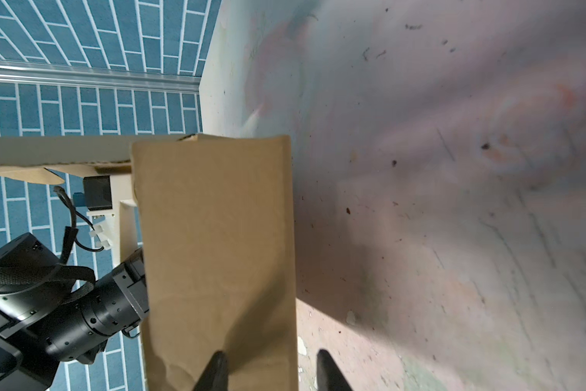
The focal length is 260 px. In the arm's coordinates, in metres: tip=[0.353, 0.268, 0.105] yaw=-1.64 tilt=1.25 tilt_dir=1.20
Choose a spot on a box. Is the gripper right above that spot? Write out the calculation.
Box: at (215, 317)
Where the gripper would land: (440, 315)
Offset right in the image ≈ -0.019 m
Offset up in the image ≈ 0.009 m
Image right, in the arm's axes = (cos(yaw), sin(yaw)) = (cos(-1.64), sin(-1.64)) = (-0.069, -0.998)
Image up, in the arm's axes = (-sin(yaw), cos(yaw)) = (0.998, -0.069)
Move = offset right × image right + offset up × image up = -0.019 × (-0.069, -0.998) + 0.009 × (0.998, -0.069) = (0.010, 0.018) m
Target = tip + move = (0.353, 0.268) + (0.010, 0.018) = (0.363, 0.286) m
Length of the move = √(0.010² + 0.018²) = 0.021 m
Lined up (within 0.02 m)? 0.021 ≥ 0.02, so no
